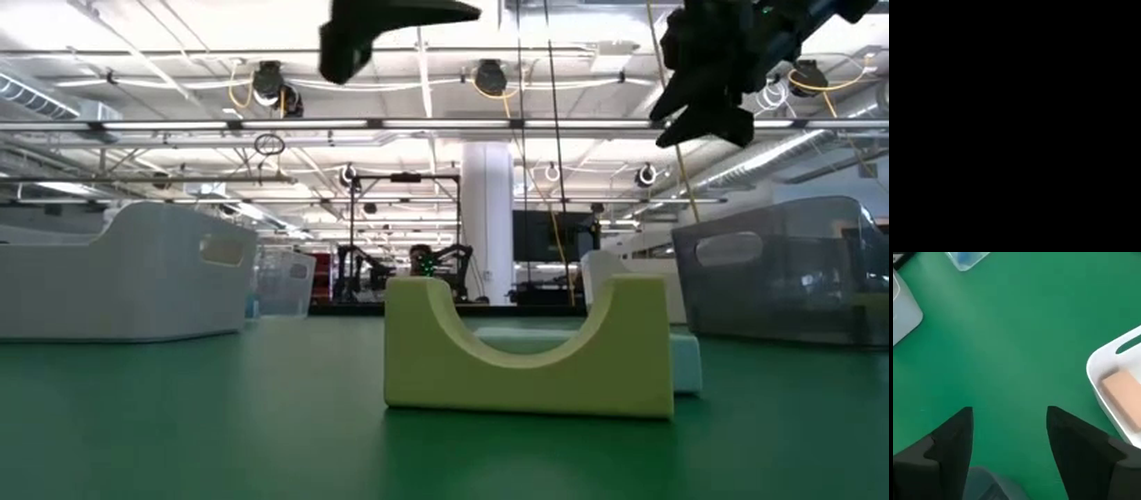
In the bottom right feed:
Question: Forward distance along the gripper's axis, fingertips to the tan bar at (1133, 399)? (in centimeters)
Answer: 11.1

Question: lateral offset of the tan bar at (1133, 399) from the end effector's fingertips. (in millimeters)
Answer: 140 to the right

